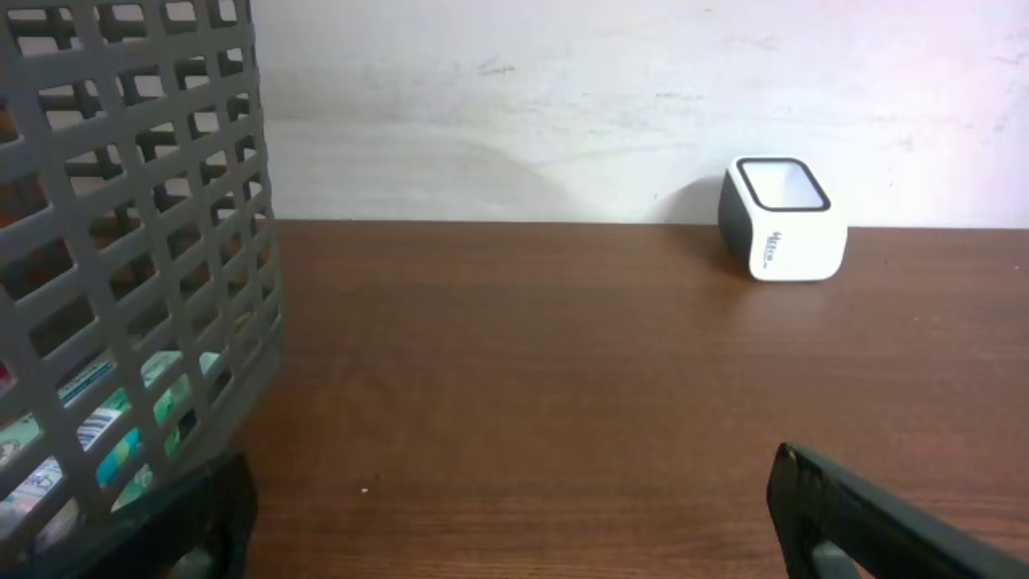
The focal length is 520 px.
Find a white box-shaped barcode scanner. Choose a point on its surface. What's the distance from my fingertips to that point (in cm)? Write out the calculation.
Where the fingertips would meet: at (510, 475), depth ≈ 9.5 cm
White box-shaped barcode scanner: at (780, 217), depth ≈ 47.7 cm
Forward = object depth − fingertip depth = 47.7 − 9.5 = 38.2 cm
Right of the fingertips ≈ 24.4 cm
Down from the fingertips ≈ -10.0 cm
Straight-line distance = √(forward² + right² + down²) = √(38.2² + 24.4² + (-10.0)²) = 46.4 cm
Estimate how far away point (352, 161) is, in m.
0.60
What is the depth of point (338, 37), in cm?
53.5
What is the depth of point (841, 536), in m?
0.07
